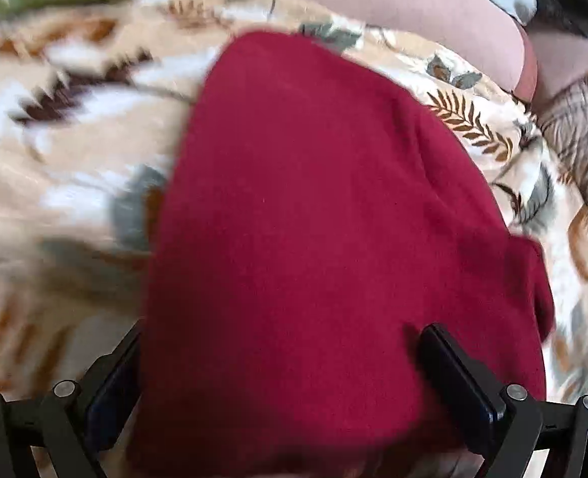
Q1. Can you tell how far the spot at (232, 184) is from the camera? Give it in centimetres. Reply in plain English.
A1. In camera coordinates, the spot at (232, 184) has a depth of 11.4 centimetres.

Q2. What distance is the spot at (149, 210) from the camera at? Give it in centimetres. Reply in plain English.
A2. The camera is separated from the spot at (149, 210) by 15.6 centimetres.

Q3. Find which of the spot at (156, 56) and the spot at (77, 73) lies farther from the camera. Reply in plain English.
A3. Of the spot at (156, 56) and the spot at (77, 73), the one farther from the camera is the spot at (156, 56).

